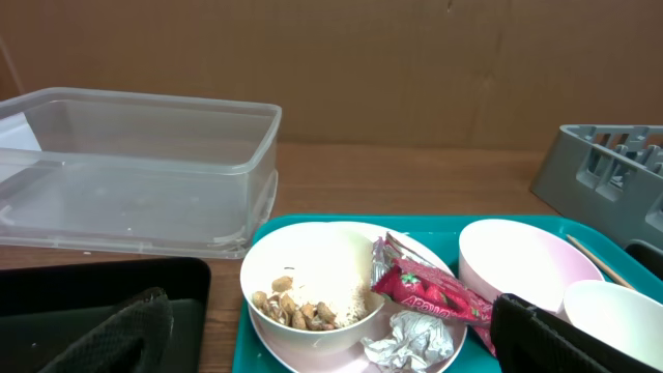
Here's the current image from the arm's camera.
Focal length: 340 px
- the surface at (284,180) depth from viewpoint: 489 mm
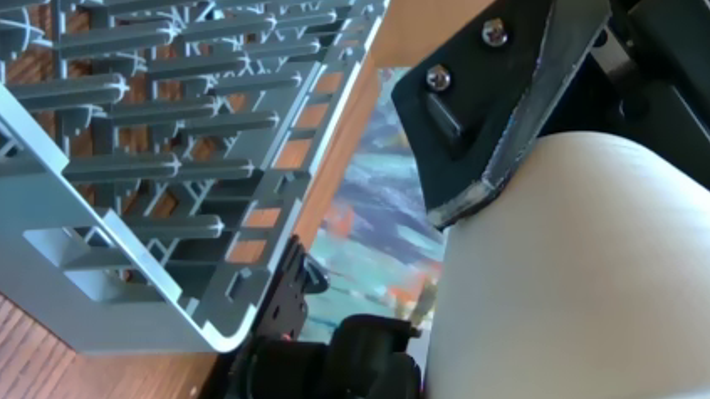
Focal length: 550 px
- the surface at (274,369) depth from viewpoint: 474 mm
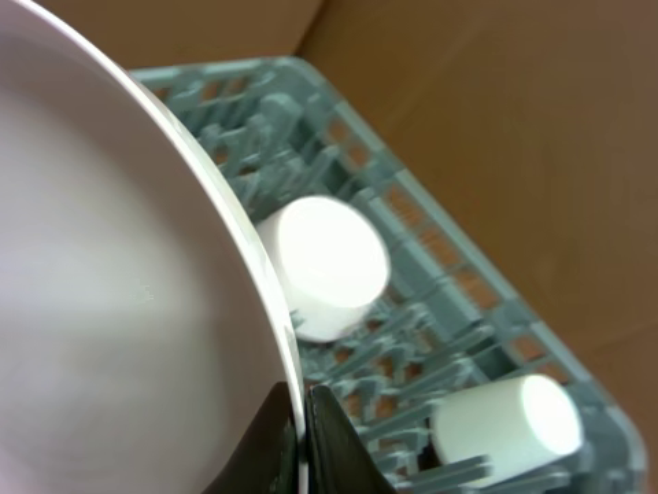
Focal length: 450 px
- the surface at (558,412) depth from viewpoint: 338 mm
